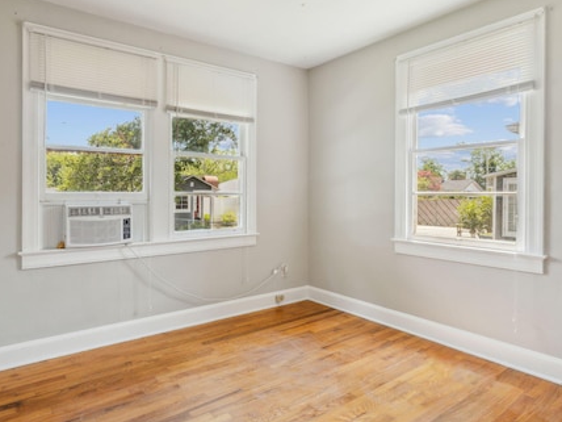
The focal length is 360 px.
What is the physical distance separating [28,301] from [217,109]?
236 centimetres

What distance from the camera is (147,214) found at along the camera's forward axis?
10.4 ft

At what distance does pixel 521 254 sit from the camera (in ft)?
9.25

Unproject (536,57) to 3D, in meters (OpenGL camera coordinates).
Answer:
(1.75, 1.07, -2.76)

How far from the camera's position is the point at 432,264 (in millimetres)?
3355

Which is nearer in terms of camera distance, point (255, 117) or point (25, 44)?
point (25, 44)

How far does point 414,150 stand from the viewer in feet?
11.4

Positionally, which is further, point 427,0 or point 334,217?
point 334,217

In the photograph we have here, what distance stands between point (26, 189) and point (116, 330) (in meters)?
1.35

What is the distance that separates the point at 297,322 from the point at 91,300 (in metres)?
1.93

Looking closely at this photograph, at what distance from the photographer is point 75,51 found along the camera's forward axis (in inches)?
107

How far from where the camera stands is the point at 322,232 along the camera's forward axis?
4.29 metres

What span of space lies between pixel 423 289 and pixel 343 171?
1423mm

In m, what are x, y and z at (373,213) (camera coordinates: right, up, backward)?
(0.90, -0.03, -3.78)

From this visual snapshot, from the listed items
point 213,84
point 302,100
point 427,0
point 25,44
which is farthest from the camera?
point 302,100

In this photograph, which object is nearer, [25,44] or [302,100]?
[25,44]

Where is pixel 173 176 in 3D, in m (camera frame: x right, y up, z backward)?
(-1.02, 0.32, -3.33)

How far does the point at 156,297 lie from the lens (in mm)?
3202

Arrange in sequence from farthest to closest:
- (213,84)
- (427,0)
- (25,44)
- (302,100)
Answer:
1. (302,100)
2. (213,84)
3. (427,0)
4. (25,44)

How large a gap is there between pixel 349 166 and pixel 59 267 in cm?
293

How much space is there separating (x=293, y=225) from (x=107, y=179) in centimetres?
216

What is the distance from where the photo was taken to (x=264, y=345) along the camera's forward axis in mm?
3068

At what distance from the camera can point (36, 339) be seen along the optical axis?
257 cm
